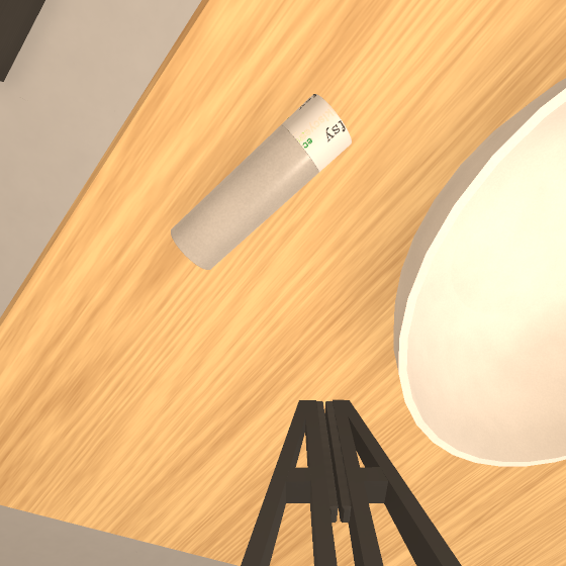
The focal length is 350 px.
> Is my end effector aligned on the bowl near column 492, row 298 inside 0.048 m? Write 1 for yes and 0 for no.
0
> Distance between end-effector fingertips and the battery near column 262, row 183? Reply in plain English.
roughly 0.073 m
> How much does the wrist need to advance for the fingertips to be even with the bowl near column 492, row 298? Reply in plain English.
The bowl near column 492, row 298 is 0.090 m ahead.
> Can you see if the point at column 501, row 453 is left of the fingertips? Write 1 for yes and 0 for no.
0
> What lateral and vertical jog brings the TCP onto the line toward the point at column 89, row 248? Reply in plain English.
0.087 m to the left and 0.021 m up, roughly.
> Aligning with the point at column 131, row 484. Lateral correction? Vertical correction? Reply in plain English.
Shift 0.098 m to the left and 0.125 m down.
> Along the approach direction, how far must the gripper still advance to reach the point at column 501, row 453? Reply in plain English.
The point at column 501, row 453 is 0.042 m ahead.
